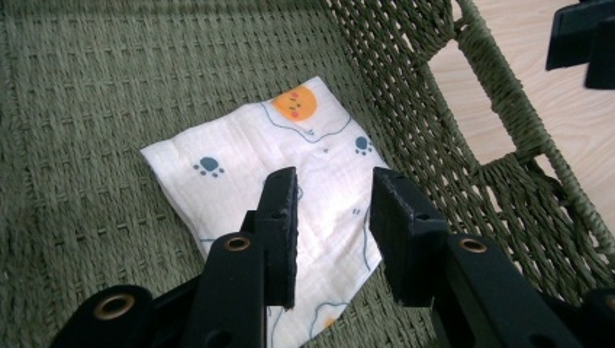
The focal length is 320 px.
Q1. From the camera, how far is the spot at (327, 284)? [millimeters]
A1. 194

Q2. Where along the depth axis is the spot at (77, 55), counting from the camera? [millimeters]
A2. 215

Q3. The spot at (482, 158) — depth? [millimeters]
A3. 315

